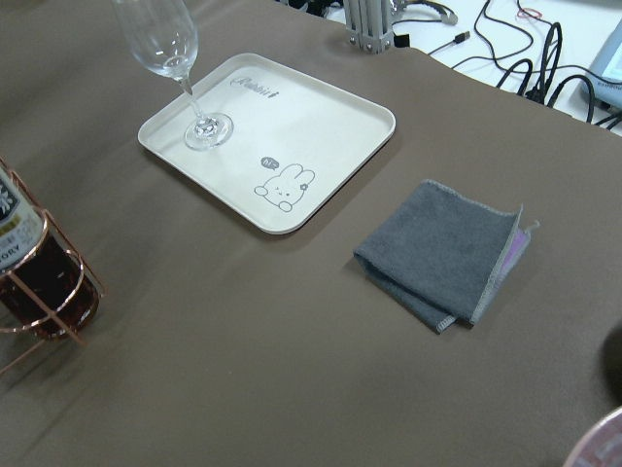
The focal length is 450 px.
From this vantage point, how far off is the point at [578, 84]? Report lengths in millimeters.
655mm.
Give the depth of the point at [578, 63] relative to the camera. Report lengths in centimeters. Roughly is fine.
70cm.
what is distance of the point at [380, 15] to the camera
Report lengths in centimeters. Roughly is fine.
60cm.
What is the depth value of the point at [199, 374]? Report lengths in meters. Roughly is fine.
0.41m.
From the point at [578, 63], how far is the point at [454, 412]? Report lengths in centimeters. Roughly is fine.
62cm.
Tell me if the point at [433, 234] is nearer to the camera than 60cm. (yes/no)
Yes.
